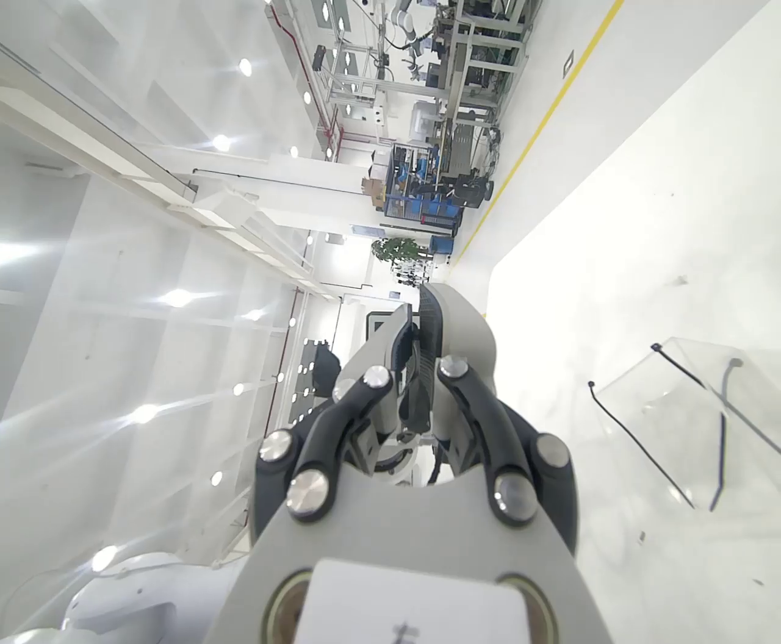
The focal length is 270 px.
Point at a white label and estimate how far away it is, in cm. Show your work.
Pixel: (406, 601)
Edge pixels: (304, 601), (525, 601)
Span in pixels = 525 - 304 = 221 px
Actual span: about 3.6 cm
Depth = focal length * actual span / span in pixels = 270 * 3.6 / 221 = 4.4 cm
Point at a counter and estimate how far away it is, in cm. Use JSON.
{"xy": [610, 243], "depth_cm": 30.4}
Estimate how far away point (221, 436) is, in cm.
510.6
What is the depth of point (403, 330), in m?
0.109
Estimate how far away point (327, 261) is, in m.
6.784
